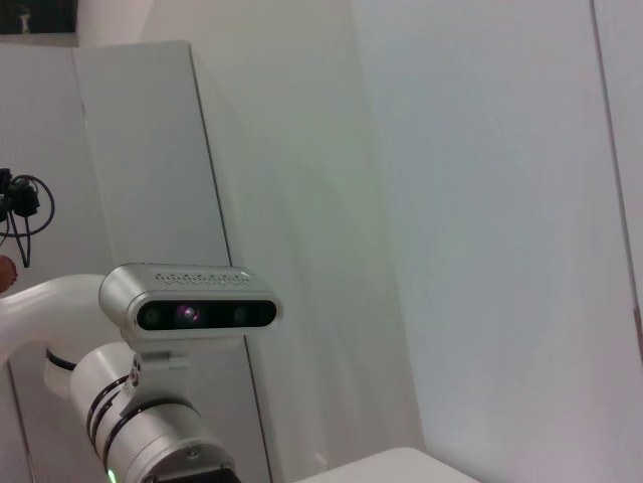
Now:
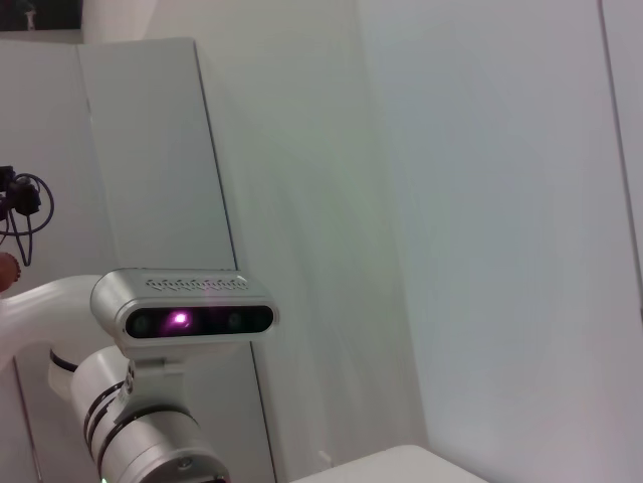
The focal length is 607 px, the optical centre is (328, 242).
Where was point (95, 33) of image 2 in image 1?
[90, 37]
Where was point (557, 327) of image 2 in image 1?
[552, 329]
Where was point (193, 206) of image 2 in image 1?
[188, 209]
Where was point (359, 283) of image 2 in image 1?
[355, 286]
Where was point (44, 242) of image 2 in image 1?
[39, 245]
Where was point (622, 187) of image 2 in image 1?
[616, 190]
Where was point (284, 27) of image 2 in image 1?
[280, 31]
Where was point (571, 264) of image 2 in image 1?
[565, 266]
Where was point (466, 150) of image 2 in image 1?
[462, 153]
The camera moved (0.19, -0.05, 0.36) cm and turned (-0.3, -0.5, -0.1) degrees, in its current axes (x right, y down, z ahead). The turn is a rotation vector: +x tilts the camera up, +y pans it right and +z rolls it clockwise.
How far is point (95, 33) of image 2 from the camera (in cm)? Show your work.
Same point in image 1: (90, 37)
Lens distortion: small
Without the rotation = (90, 37) rotated by (0.3, 0.5, 0.1) degrees = (96, 34)
Parallax in x = 96 − 95 = 1 px, too small to triangulate
Estimated depth ≈ 322.3 cm
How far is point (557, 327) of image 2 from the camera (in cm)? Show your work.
Same point in image 1: (552, 329)
Lens distortion: small
Without the rotation = (552, 329) rotated by (0.3, 0.5, 0.1) degrees = (558, 326)
Parallax in x = 558 − 557 = 1 px, too small to triangulate
Estimated depth ≈ 62.9 cm
